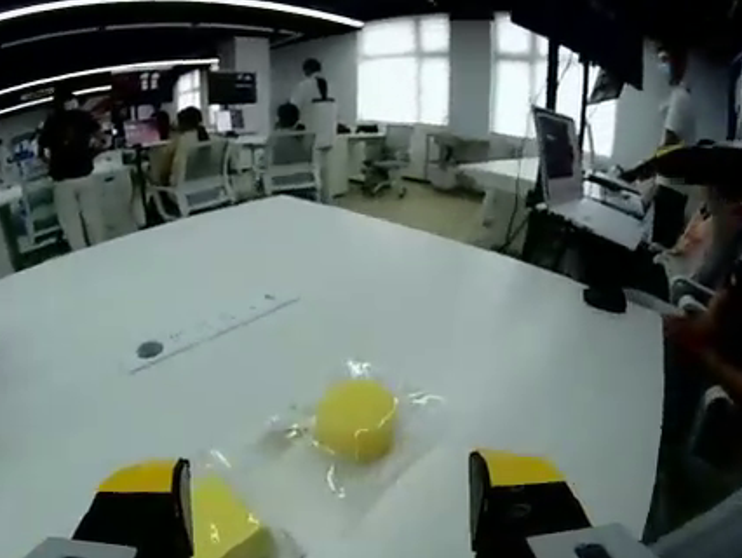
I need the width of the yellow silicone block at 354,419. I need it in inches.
I'd estimate 2.7 inches.
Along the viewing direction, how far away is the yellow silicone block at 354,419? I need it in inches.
Maybe 12.3 inches.
